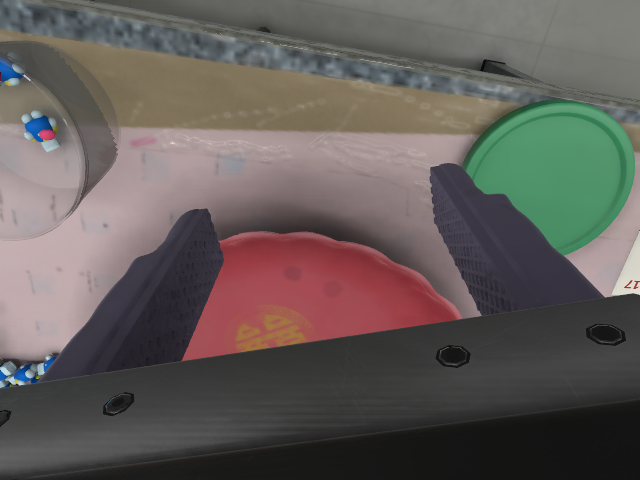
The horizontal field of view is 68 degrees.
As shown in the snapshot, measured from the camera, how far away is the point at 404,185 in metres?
0.273

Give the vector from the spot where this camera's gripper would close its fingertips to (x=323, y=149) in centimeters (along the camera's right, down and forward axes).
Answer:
(0.1, -4.1, 7.8)

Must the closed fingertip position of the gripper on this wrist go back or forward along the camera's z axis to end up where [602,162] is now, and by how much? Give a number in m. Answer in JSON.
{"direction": "forward", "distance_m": 0.071}

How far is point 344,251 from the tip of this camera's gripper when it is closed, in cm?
10.1

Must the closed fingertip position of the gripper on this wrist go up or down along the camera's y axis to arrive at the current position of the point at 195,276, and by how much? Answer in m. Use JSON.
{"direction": "down", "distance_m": 0.022}

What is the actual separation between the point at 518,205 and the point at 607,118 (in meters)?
0.061

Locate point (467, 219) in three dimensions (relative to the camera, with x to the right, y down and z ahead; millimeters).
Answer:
(41, -6, 130)

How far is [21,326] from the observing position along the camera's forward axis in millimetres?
326

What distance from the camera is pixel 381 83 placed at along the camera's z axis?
0.247 metres

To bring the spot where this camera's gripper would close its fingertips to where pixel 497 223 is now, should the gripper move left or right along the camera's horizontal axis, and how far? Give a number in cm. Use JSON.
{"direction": "right", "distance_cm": 4.5}

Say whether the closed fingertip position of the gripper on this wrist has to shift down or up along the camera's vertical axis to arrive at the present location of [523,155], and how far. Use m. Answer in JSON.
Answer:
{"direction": "up", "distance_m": 0.036}

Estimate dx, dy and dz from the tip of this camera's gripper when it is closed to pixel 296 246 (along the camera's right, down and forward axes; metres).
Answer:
(-0.015, 0.013, 0.099)

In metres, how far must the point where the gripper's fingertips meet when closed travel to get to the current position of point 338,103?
0.092

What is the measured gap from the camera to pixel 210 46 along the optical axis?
240 mm

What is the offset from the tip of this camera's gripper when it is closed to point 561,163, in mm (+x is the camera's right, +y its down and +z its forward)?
(130, -32, 72)

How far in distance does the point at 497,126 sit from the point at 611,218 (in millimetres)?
90

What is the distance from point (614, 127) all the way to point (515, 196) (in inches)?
2.29

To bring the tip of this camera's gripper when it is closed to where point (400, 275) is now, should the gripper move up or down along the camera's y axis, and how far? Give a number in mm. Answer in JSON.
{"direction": "down", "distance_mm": 31}

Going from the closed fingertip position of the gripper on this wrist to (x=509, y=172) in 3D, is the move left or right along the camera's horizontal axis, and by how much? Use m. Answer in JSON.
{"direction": "right", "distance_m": 0.103}

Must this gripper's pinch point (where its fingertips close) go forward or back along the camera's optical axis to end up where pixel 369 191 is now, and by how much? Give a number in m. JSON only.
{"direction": "forward", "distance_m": 0.089}
